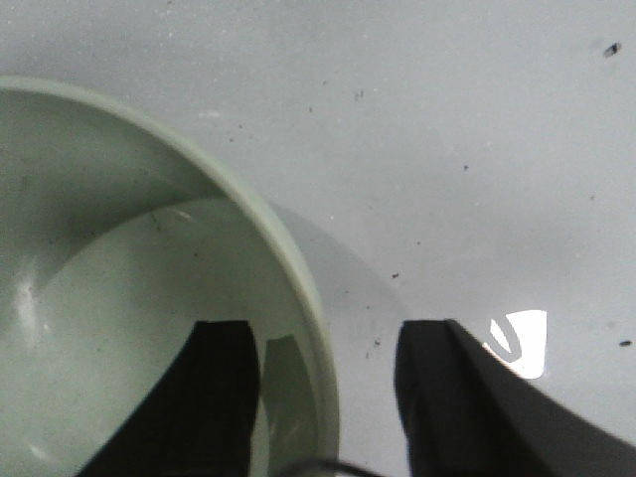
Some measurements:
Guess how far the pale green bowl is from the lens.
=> approx. 16.1 centimetres
